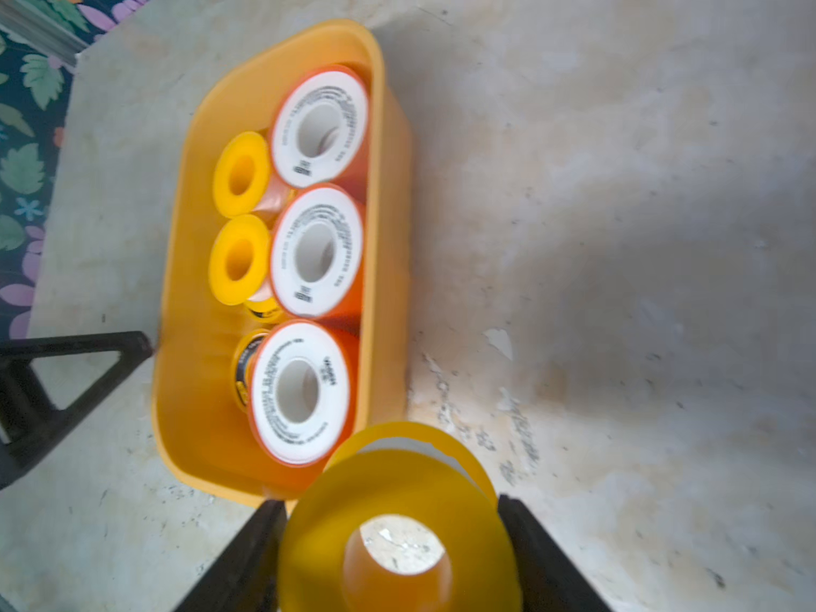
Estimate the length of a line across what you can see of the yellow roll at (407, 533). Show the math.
Real size: about 4.9 cm
Edges: (284, 533), (507, 533)
Size in pixels = 507 - 284 = 223 px
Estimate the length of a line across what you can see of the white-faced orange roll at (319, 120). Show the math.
Real size: about 6.7 cm
Edges: (317, 183), (322, 67)
Size in pixels = sqrt((322 - 317)^2 + (183 - 67)^2) = 116 px
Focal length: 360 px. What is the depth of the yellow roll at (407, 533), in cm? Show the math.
Distance from the camera = focal length * real size / size in pixels = 360 * 4.9 / 223 = 7.9 cm
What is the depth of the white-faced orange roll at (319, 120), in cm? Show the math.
Distance from the camera = focal length * real size / size in pixels = 360 * 6.7 / 116 = 20.8 cm
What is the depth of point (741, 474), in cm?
14.4
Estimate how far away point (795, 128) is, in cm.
15.0
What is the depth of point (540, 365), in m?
0.18
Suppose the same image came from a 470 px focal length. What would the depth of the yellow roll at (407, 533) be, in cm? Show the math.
Distance from the camera = focal length * real size / size in pixels = 470 * 4.9 / 223 = 10.3 cm
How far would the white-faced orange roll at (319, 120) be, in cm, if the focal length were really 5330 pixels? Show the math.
Distance from the camera = focal length * real size / size in pixels = 5330 * 6.7 / 116 = 307.9 cm
